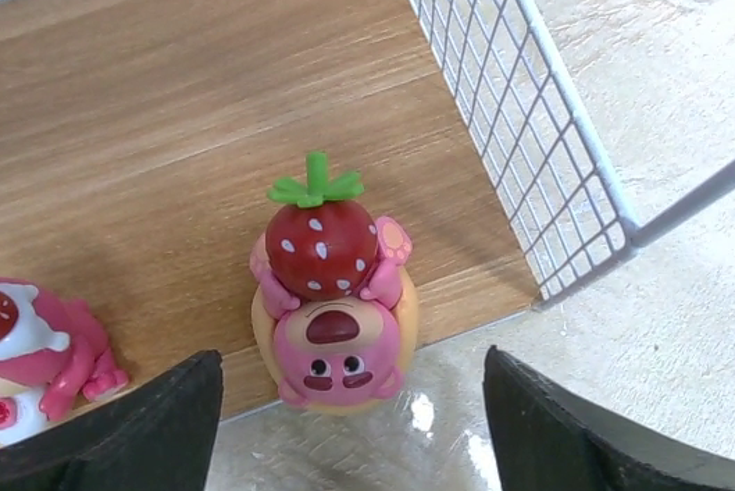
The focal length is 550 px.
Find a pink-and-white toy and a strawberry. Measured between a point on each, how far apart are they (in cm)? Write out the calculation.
Pink-and-white toy: at (18, 351), depth ≈ 13.7 cm
Strawberry: at (321, 239), depth ≈ 13.4 cm
Difference across the image ≈ 8.2 cm
Depth difference = 13.7 - 13.4 = 0.3 cm
Distance = √(difference across the image² + depth difference²) = √(8.2² + 0.3²) = 8.2 cm
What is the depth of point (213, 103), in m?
0.209
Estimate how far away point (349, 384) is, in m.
0.151
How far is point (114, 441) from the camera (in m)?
0.085
